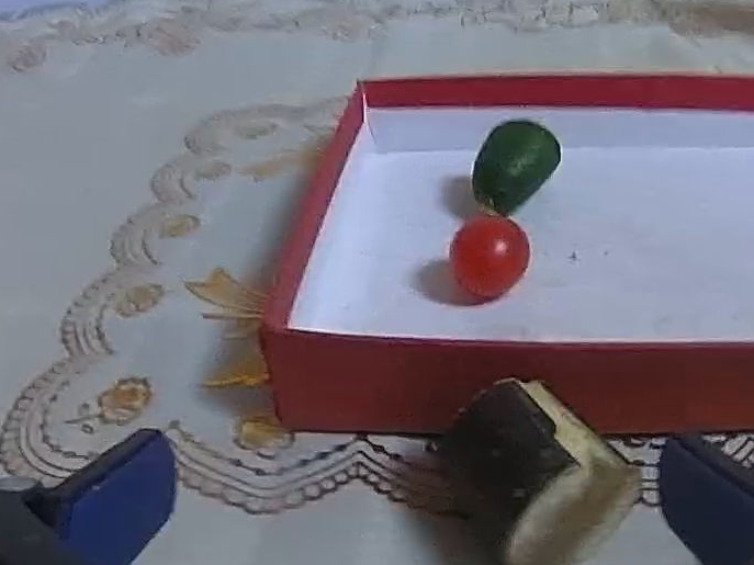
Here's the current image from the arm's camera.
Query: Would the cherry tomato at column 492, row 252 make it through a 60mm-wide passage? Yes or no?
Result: Yes
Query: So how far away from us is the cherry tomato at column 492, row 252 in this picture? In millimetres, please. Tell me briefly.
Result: The estimated depth of the cherry tomato at column 492, row 252 from the camera is 258mm.
